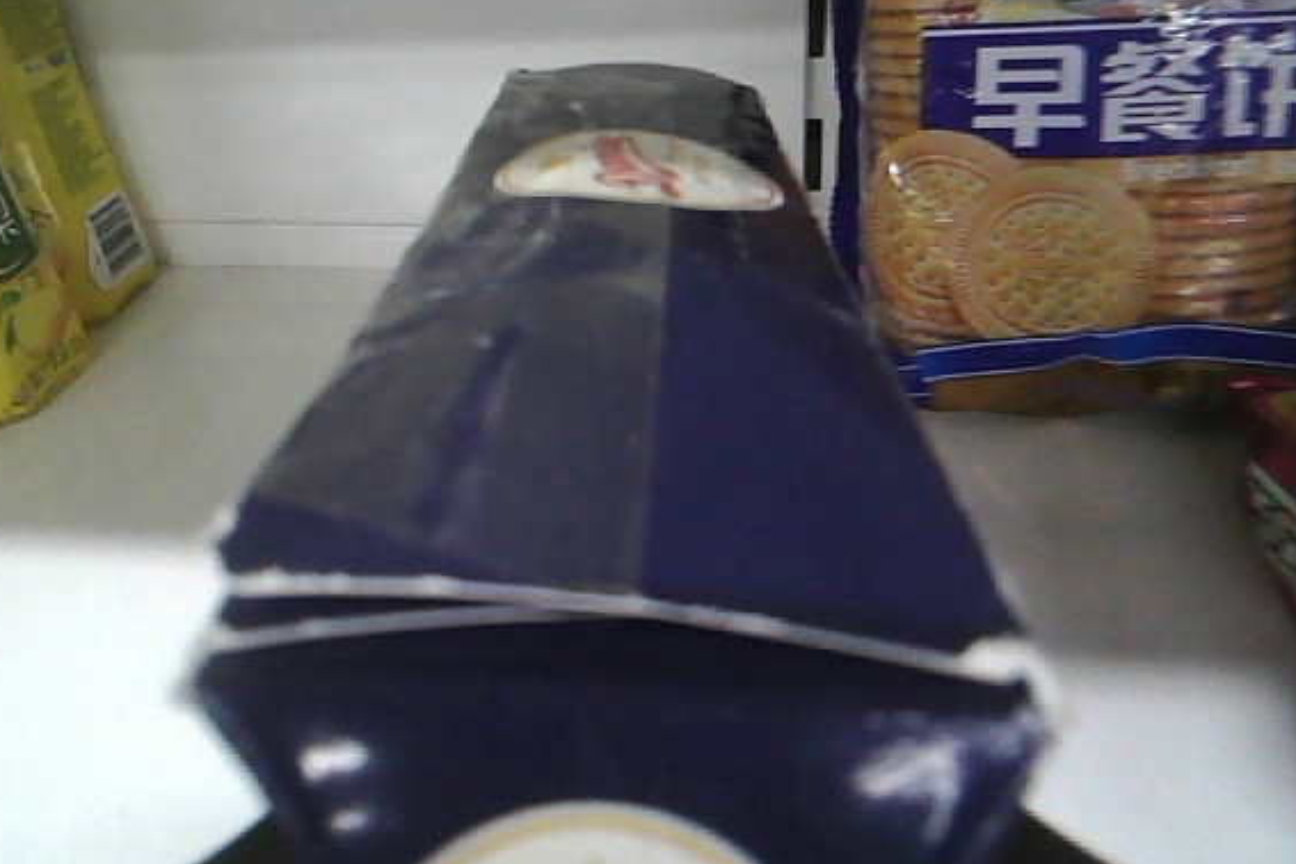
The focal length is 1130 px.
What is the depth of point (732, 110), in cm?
15.3
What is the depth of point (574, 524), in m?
0.07
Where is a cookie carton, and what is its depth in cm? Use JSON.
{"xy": [620, 659], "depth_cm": 6.3}
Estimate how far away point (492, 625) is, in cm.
7.3
